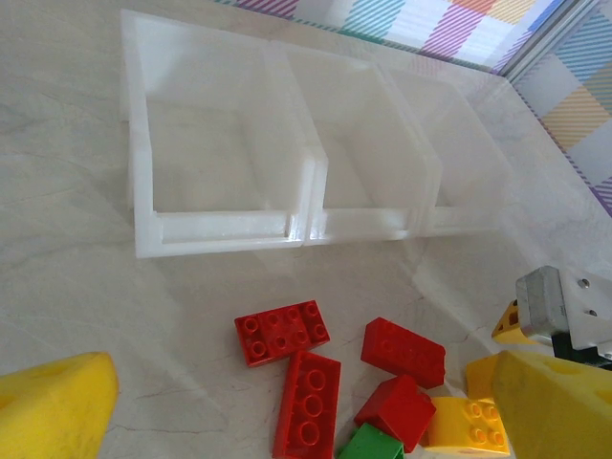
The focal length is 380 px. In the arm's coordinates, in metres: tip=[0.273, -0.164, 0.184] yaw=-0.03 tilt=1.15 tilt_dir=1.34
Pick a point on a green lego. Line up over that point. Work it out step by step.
Green lego: pixel (370, 444)
Going straight down, the gripper lands at: (183, 453)
Offset right in the picture ≈ 0.112 m
Offset up in the picture ≈ 0.007 m
Picture right, in the arm's axes = (cos(yaw), sin(yaw)) = (cos(-0.03), sin(-0.03)) = (1.000, -0.030)
Picture up, in the arm's axes = (-sin(yaw), cos(yaw)) = (0.030, 1.000)
Move = offset right * picture right + offset up * picture up = 0.112 * (1.000, -0.030) + 0.007 * (0.030, 1.000) = (0.112, 0.004) m
New position = tip + move = (0.273, -0.164) + (0.112, 0.004) = (0.385, -0.160) m
Distance to move = sqrt(0.112^2 + 0.004^2) = 0.112 m
Lined up before the move (within 0.02 m)? 0.112 >= 0.02, so no
